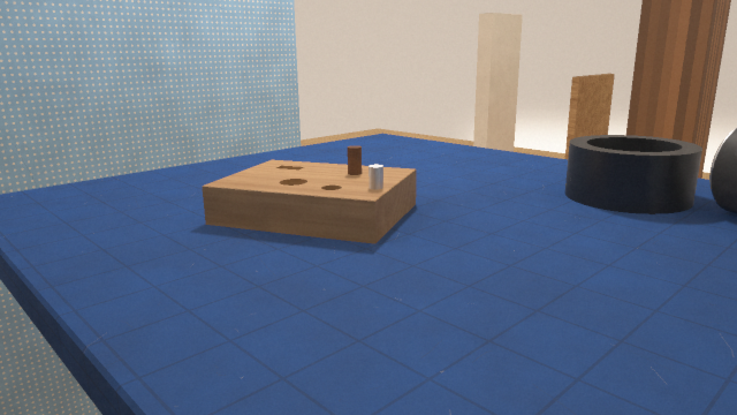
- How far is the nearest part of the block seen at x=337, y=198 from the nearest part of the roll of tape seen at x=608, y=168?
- 13.9 centimetres
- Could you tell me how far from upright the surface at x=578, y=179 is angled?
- 0 degrees
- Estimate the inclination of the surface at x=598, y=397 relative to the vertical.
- 90 degrees
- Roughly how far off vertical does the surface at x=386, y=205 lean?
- 0 degrees
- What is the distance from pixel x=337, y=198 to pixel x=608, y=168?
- 22.7 centimetres
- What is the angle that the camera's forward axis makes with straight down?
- 74 degrees
